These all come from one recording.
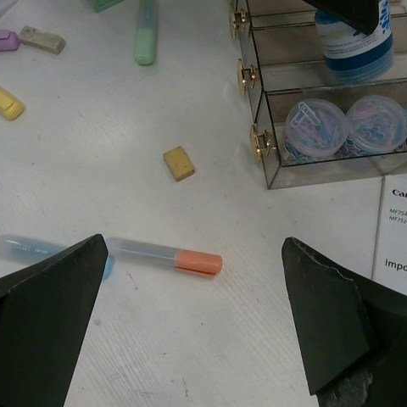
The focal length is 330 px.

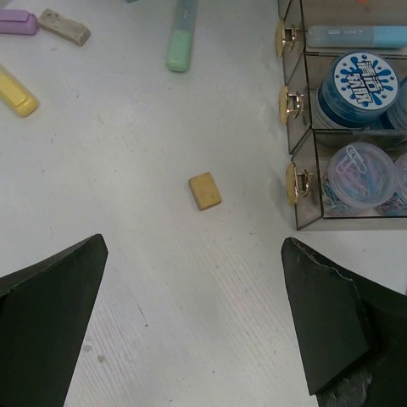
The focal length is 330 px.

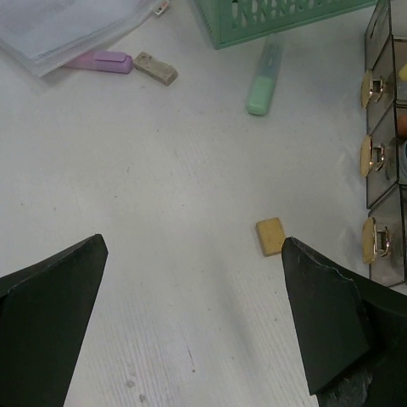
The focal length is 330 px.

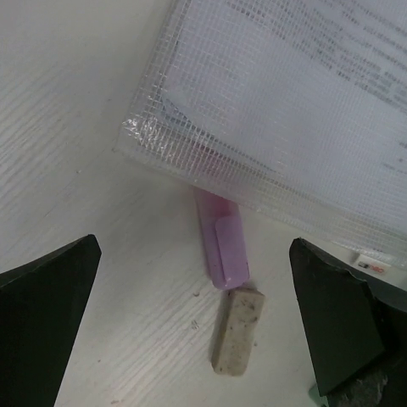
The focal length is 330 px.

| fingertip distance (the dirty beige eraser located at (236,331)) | 0.083 meters. |
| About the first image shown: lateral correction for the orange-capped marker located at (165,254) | Left 0.035 meters. |
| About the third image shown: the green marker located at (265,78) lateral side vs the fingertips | Right. |
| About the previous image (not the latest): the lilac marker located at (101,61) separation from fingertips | 0.340 meters. |
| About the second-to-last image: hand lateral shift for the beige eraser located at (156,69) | Left 0.056 meters. |
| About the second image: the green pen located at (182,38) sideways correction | Left 0.023 meters. |
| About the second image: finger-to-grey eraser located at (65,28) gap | 0.339 meters. |
